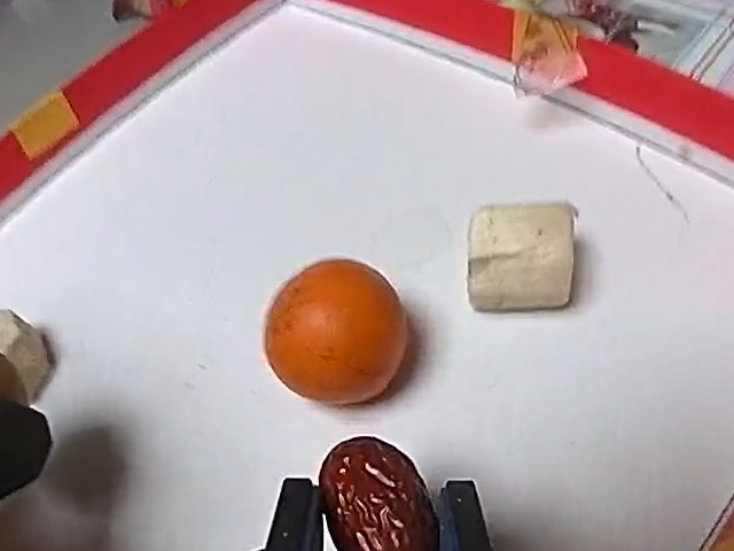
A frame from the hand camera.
Between the red date at x=376, y=512 and the orange at x=336, y=331, the one closer to the camera is the red date.
Going straight from the red date at x=376, y=512 to the orange at x=336, y=331 covers 4.6 cm.
The real-world width of the orange at x=336, y=331 is close to 3.3 cm.
